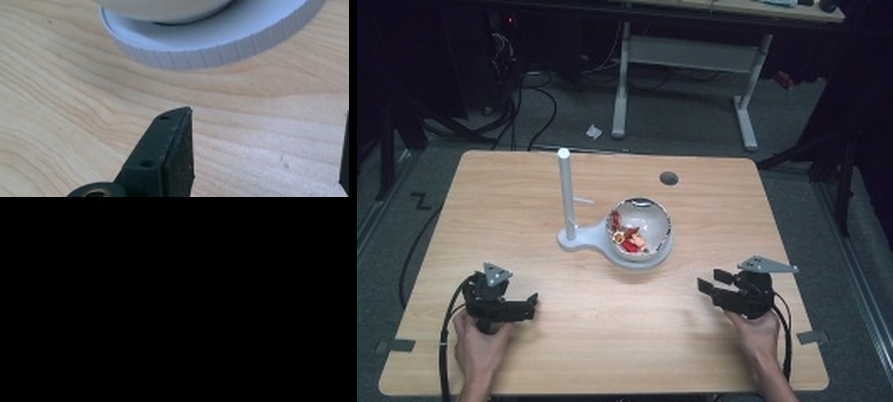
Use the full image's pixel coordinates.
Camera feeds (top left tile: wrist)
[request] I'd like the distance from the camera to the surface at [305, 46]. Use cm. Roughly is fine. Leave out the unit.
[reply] 20
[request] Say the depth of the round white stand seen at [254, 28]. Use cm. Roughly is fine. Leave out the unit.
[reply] 20
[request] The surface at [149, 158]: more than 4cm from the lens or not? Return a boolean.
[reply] True
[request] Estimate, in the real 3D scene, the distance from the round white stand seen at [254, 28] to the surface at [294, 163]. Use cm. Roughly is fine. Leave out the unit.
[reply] 8
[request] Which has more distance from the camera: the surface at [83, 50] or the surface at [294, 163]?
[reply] surface at [83, 50]
